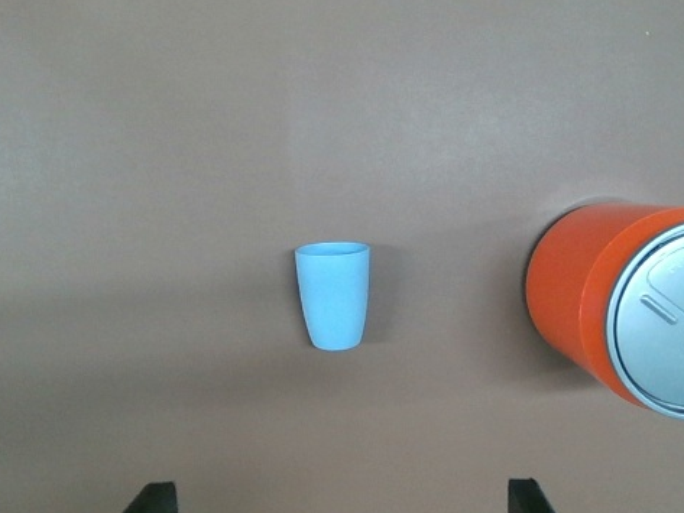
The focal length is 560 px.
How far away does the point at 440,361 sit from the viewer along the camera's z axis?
2.104 feet

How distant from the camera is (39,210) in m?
0.645

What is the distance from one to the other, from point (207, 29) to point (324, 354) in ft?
1.231

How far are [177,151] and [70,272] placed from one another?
0.186 metres

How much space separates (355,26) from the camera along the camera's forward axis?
60.3 cm

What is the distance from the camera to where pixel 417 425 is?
25.67 inches

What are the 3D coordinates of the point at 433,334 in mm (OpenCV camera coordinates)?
(105, 90, 638)

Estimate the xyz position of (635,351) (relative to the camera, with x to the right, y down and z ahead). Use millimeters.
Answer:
(232, 75, 423)

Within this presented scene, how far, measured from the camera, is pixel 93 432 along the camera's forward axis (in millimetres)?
674

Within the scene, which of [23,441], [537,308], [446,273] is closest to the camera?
[537,308]

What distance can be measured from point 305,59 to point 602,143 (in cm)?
33.5

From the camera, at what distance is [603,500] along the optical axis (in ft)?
2.135

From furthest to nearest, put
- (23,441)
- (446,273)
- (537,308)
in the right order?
(23,441)
(446,273)
(537,308)

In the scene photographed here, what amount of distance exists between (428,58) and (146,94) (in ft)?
0.999

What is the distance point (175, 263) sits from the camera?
25.34 inches

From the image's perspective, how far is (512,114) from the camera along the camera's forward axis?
23.79 inches

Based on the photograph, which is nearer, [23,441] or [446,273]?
[446,273]

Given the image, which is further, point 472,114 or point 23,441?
point 23,441

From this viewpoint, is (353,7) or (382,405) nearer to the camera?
(353,7)

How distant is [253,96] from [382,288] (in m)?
0.252

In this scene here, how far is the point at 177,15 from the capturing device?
0.612 m

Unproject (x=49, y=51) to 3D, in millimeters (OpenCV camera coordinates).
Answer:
(-308, -217, 623)

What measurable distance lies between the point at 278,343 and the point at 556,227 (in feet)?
1.100
